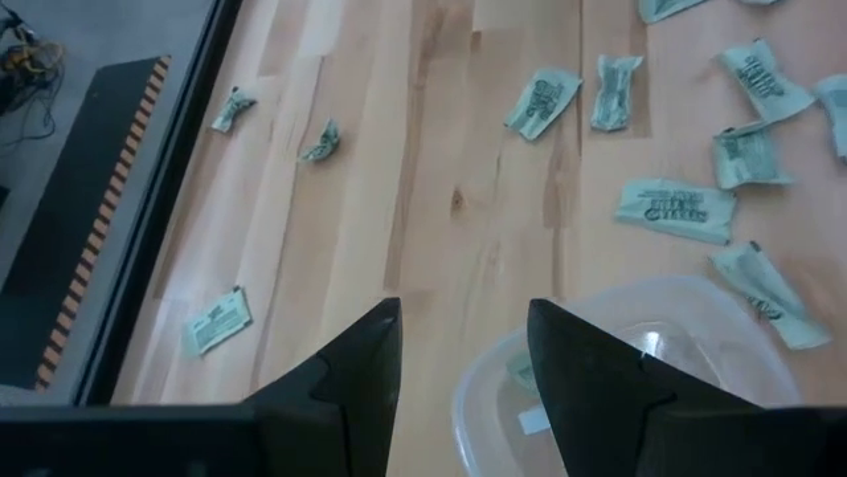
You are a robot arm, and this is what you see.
<question>how wide is the pale green paper sweetener packet @ column 743, row 264, more than 0.009 m?
1) Yes 2) No</question>
<answer>1</answer>
